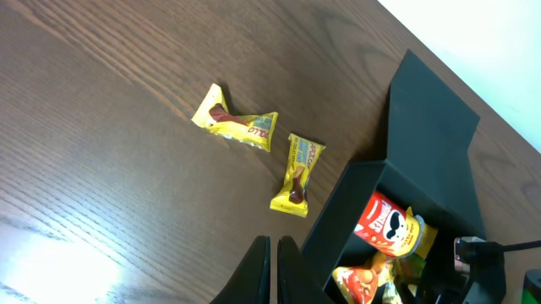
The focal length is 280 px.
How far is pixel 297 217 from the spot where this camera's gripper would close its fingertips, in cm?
29.6

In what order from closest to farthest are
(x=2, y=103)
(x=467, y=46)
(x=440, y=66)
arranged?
(x=2, y=103), (x=467, y=46), (x=440, y=66)

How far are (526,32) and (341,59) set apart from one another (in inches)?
10.47

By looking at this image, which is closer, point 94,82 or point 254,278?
point 254,278

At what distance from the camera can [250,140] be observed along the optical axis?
348 millimetres

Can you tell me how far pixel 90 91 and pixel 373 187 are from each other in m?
0.35

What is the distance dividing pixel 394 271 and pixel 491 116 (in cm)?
37.7

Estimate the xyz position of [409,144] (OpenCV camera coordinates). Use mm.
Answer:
(196, -11, 392)

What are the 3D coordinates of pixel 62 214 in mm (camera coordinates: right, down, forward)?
(-230, 68, 297)

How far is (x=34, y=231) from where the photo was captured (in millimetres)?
288

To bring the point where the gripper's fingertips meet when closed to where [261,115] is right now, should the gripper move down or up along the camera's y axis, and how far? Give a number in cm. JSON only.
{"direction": "up", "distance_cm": 8.1}

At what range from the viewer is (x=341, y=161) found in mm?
413

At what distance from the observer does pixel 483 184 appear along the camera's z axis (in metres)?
0.51

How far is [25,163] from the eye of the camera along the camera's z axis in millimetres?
290

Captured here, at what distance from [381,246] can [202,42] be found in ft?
1.16

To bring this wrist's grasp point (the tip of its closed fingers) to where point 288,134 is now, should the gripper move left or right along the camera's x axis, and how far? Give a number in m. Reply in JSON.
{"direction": "right", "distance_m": 0.024}

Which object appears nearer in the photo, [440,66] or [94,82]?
[94,82]

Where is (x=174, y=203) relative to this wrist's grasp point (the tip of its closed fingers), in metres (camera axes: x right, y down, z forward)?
(-0.118, 0.028, 0.239)

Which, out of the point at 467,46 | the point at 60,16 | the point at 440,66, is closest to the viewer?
the point at 60,16

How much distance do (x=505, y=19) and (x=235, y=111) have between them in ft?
1.36

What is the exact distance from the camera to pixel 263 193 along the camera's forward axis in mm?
370

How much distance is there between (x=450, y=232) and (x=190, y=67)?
17.42 inches

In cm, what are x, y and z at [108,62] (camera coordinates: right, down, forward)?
(-19.4, -10.6, 32.3)

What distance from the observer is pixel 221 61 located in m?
0.37

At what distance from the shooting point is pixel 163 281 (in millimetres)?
324

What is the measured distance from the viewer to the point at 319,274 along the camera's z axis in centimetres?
32.2

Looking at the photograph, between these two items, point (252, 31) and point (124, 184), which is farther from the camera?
point (252, 31)
